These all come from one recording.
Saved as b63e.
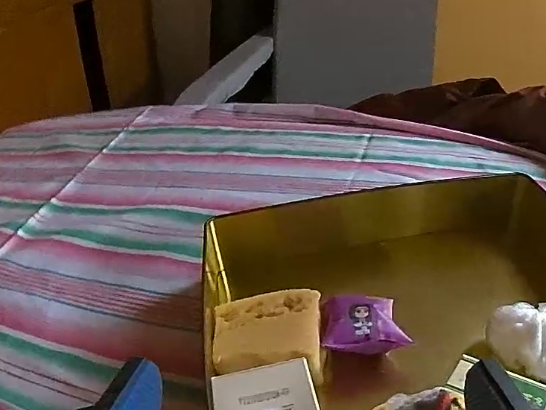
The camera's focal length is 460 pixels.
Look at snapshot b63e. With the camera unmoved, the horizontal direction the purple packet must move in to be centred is left.
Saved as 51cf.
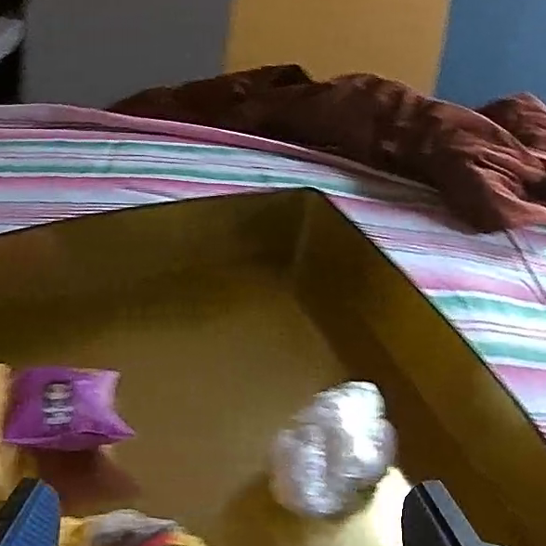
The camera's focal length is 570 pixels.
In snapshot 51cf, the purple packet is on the left.
